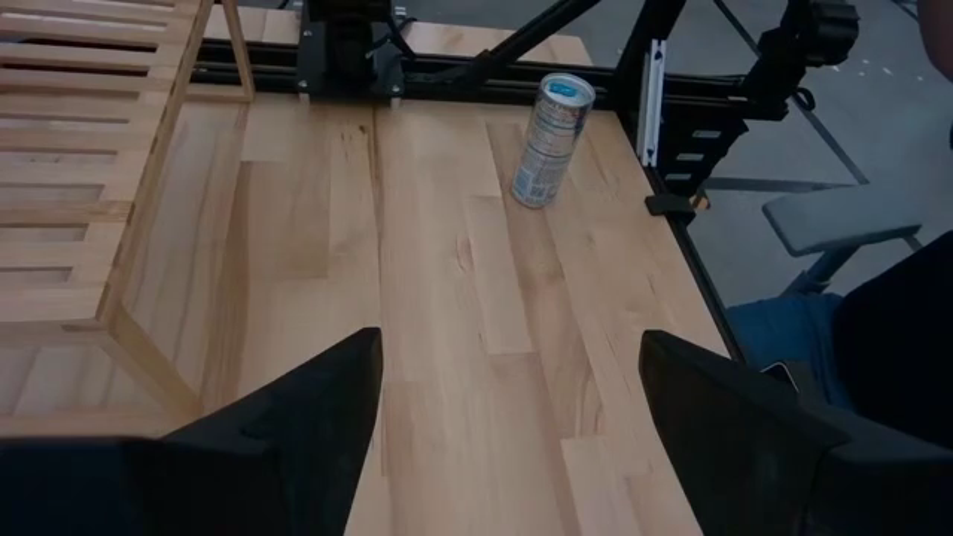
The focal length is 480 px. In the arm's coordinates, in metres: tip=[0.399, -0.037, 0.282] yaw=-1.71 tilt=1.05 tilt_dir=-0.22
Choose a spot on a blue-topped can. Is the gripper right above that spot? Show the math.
Blue-topped can: at (554, 137)
Where the gripper would land: below the image
Offset right in the image ≈ 0.085 m
Offset up in the image ≈ 0.341 m
Image right, in the arm's axes = (cos(yaw), sin(yaw)) = (cos(-1.71), sin(-1.71)) = (-0.139, -0.990)
Image up, in the arm's axes = (-sin(yaw), cos(yaw)) = (0.990, -0.139)
Move = offset right · image right + offset up · image up = 0.085 · (-0.139, -0.990) + 0.341 · (0.990, -0.139) = (0.326, -0.132) m
Target = tip + move = (0.399, -0.037) + (0.326, -0.132) = (0.725, -0.169) m
Distance to move = √(0.326² + (-0.132)²) = 0.352 m
Lined up (within 0.02 m)? 0.352 ≥ 0.02, so no
